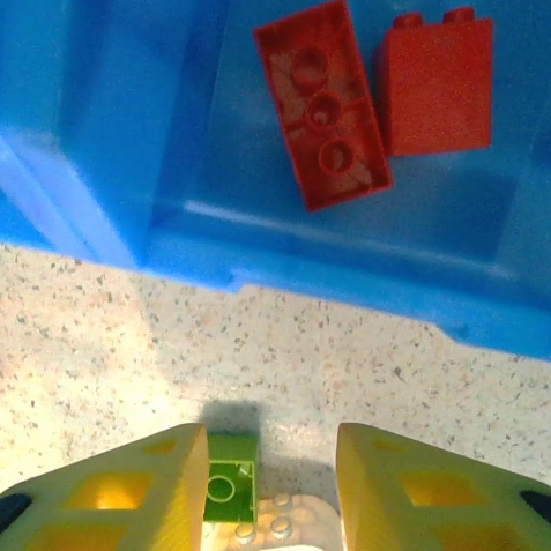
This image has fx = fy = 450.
tool tip to the cream brick at (x=292, y=527), distance please
Use centimeters. Round it. Digits only.
12
How far should the fingers shift up or down, in the wrist frame, to be in line with the small green brick at (x=228, y=493) (centimeters)? Round it. Digits only. Use signs: + is down.
10
What's the along-axis gap between the gripper tips and the small green brick at (x=228, y=493) (centimeters)? Round it. Digits only.
7
Is the small green brick at (x=228, y=493) on the gripper's right or left side?
left
